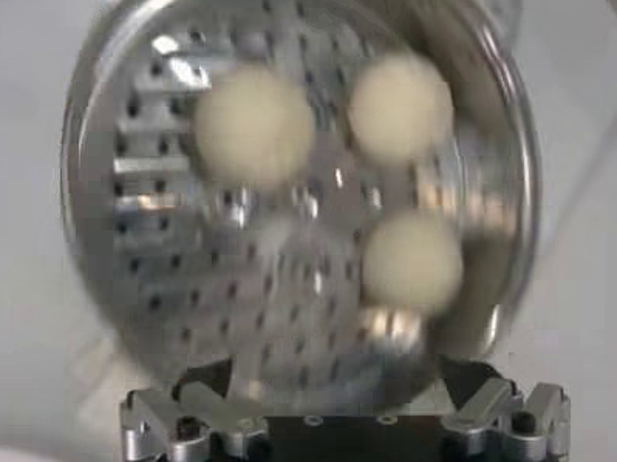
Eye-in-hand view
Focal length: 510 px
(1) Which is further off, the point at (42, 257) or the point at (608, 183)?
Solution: The point at (608, 183)
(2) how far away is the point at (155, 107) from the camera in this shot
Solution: 31.2cm
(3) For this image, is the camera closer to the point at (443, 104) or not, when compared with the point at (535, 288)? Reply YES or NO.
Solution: YES
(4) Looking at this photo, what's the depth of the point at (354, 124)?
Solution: 35.4cm
